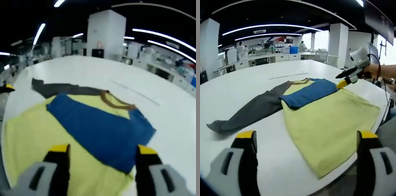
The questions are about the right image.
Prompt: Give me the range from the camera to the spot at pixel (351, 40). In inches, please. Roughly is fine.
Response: around 136 in

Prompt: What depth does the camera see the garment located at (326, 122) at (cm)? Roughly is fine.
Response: around 24 cm

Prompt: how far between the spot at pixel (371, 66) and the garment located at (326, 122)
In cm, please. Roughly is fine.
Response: around 28 cm

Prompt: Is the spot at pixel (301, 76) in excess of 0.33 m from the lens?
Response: yes

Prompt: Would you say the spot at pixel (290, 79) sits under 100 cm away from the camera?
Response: yes

